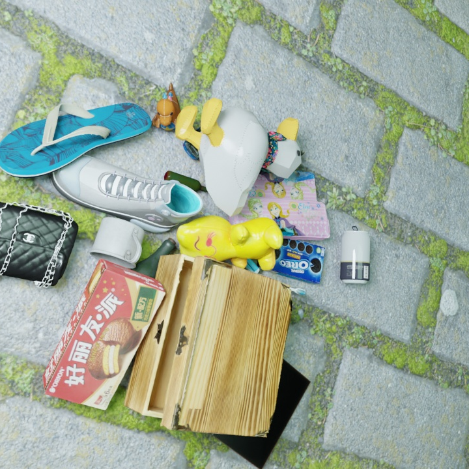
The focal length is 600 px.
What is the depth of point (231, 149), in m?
1.05
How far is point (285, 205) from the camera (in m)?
1.23
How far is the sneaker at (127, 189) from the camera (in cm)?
104.0
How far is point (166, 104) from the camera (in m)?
1.09
